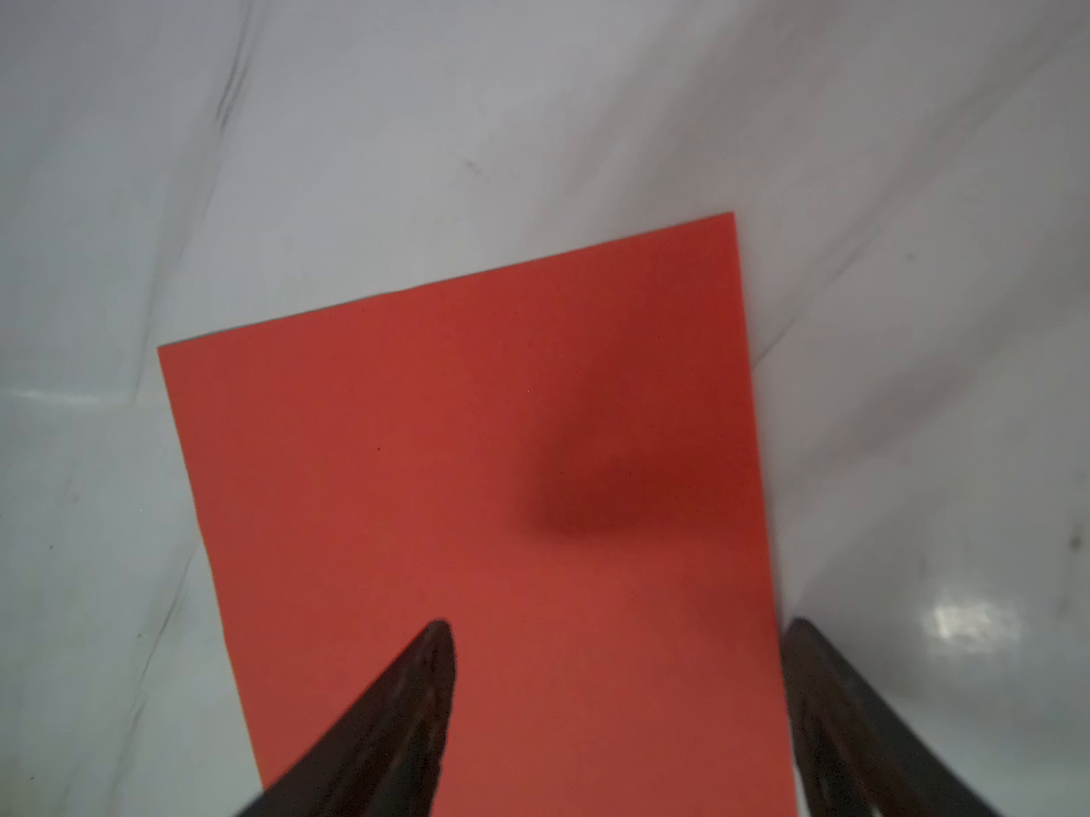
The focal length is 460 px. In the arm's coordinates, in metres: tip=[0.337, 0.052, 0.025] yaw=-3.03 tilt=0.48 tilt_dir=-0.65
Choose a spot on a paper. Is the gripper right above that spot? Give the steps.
Paper: pixel (471, 437)
Going straight down, the gripper lands at: (630, 604)
Gap right in the image ≈ -0.043 m
Gap up in the image ≈ 0.035 m
Image right, in the arm's axes = (cos(yaw), sin(yaw)) = (cos(-3.03), sin(-3.03)) = (-0.994, -0.111)
Image up, in the arm's axes = (-sin(yaw), cos(yaw)) = (0.111, -0.994)
Move = gap right × image right + gap up × image up = -0.043 × (-0.994, -0.111) + 0.035 × (0.111, -0.994) = (0.047, -0.030) m
New position = tip + move = (0.337, 0.052) + (0.047, -0.030) = (0.384, 0.022) m
Length of the move = √(0.047² + (-0.030)²) = 0.056 m
Lined up (within 0.02 m)? 0.056 ≥ 0.02, so no
